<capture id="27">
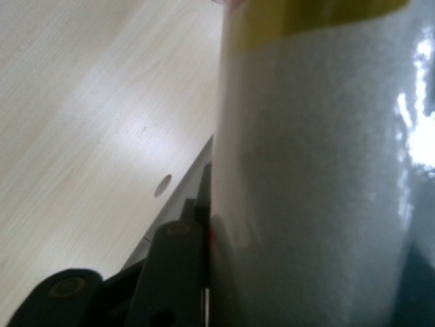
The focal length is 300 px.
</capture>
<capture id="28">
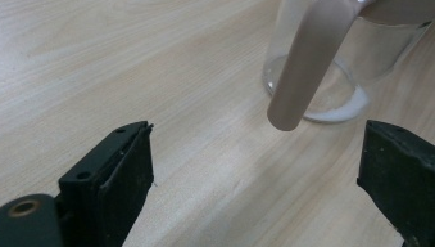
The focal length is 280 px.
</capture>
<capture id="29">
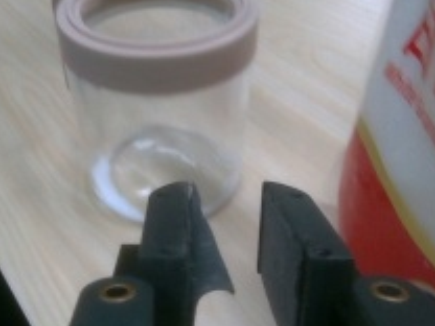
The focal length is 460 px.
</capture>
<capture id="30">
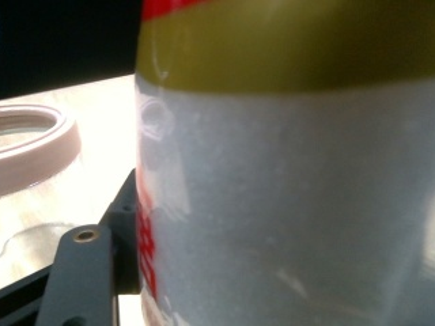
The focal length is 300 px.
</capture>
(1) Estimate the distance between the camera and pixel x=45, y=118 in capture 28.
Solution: ~164 mm
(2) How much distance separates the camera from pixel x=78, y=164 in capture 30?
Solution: ~152 mm
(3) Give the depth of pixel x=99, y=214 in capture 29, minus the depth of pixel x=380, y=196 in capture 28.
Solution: 138 mm
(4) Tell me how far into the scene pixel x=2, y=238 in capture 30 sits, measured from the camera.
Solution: ~127 mm
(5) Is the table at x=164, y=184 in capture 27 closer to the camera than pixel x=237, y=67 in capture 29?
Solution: no
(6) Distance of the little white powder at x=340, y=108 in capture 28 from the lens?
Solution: ~170 mm
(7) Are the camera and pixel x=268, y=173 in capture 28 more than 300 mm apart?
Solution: no
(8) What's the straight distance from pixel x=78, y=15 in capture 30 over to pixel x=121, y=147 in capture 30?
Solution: ~420 mm
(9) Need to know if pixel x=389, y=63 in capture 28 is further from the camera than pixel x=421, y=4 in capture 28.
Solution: yes
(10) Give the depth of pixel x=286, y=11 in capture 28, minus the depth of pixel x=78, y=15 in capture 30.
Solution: -435 mm
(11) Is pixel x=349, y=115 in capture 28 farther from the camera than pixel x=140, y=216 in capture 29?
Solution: no
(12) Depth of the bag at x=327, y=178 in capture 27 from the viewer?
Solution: ~57 mm
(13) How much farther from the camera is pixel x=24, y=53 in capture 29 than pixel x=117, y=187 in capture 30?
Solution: 74 mm
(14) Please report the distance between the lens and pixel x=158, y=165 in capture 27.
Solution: ~481 mm
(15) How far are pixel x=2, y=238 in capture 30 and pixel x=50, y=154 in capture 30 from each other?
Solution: ~45 mm
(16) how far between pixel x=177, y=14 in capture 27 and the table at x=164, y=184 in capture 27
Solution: ~321 mm
